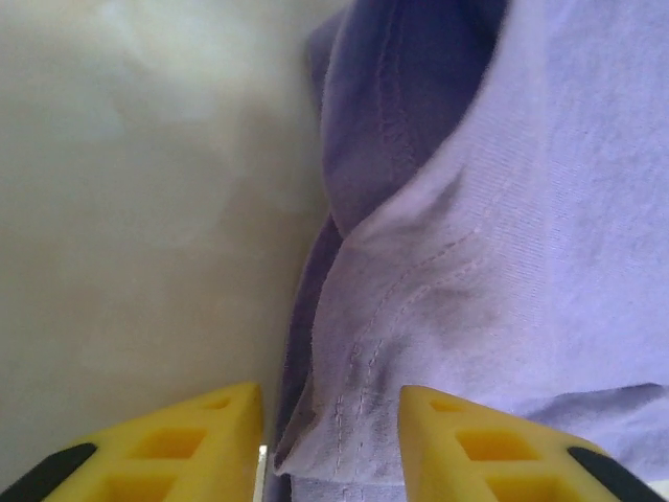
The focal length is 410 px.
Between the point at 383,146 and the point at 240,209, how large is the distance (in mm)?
36

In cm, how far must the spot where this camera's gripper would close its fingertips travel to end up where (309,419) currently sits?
0.8

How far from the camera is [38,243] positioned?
77 millimetres

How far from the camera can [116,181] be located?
0.082 meters

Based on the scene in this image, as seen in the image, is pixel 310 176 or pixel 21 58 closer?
pixel 21 58

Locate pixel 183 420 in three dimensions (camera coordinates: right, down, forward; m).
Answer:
(-0.026, 0.030, 0.073)

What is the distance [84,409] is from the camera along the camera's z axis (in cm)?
8.3

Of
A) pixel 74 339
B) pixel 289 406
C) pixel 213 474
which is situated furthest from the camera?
pixel 289 406

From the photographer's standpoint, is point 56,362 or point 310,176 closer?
point 56,362

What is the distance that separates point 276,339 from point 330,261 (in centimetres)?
2.4

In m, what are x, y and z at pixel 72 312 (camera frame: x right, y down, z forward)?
(-0.050, 0.011, 0.081)

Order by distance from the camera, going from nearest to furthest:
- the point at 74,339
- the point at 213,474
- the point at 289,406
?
the point at 213,474
the point at 74,339
the point at 289,406

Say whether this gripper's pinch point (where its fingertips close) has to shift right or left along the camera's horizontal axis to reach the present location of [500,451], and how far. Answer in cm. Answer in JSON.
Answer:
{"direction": "right", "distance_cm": 3.0}

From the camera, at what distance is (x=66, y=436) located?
0.268ft

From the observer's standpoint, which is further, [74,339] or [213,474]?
[74,339]

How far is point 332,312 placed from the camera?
95 millimetres

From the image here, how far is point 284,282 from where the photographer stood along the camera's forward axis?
10.2 cm

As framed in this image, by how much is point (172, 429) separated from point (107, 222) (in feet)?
0.139

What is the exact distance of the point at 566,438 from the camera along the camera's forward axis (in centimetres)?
6.7

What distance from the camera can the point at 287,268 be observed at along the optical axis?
0.336 feet

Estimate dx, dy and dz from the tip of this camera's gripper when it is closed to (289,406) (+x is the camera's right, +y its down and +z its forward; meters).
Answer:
(-0.010, 0.004, 0.009)

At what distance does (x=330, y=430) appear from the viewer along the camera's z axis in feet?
0.319

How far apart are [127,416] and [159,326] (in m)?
0.020

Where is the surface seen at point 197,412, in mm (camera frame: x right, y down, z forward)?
(-24, 29, 76)

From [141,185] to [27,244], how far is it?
23 millimetres
